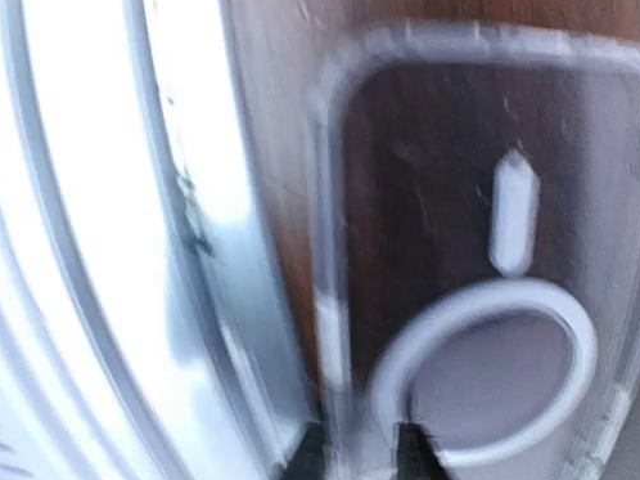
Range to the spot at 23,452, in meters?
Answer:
0.109 m
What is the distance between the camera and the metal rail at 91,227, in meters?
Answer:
0.078 m
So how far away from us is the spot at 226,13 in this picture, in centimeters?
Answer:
6.6 cm
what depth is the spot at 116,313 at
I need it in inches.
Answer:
3.4 in
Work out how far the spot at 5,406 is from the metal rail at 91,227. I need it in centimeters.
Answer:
7.4 cm
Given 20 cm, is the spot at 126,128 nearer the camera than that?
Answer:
yes
